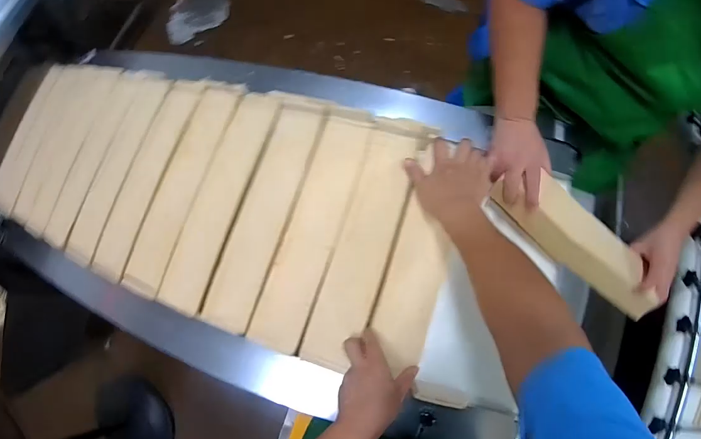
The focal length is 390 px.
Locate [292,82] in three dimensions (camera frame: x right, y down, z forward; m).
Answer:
(-0.104, -0.242, 0.652)

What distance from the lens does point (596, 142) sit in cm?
67.5

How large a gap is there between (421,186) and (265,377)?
1.168 feet

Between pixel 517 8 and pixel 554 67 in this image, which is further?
pixel 554 67

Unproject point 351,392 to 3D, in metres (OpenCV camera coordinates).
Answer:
(0.000, 0.207, 0.431)

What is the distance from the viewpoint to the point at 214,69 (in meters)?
0.680

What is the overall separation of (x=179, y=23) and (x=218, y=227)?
1.738 metres

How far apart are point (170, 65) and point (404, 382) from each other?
28.54 inches

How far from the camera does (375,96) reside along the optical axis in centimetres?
62.8

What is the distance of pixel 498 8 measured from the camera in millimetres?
442

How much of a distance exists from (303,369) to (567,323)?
0.352 metres

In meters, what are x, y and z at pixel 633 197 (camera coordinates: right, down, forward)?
(1.661, -0.123, 1.821)

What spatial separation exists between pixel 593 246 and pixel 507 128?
22.4 centimetres

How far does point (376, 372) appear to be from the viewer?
44.3cm

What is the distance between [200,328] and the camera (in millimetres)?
536

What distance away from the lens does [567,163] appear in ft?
1.933

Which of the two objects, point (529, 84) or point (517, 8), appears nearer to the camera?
point (517, 8)

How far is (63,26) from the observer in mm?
1134

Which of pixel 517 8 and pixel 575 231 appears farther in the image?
pixel 575 231

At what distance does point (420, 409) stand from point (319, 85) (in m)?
0.553

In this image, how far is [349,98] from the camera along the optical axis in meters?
0.623
